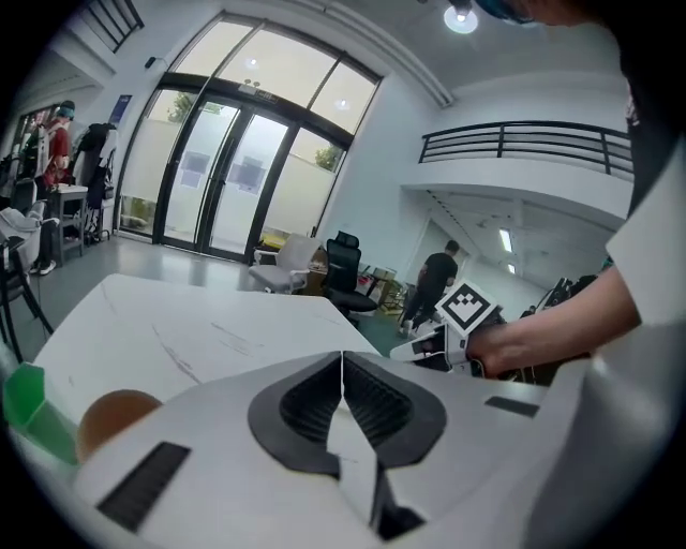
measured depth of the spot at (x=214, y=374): 0.19m
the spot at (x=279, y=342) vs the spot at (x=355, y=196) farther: the spot at (x=355, y=196)
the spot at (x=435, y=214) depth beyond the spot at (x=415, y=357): 3.30m
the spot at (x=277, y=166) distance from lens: 2.12m
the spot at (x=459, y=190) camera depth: 2.06m
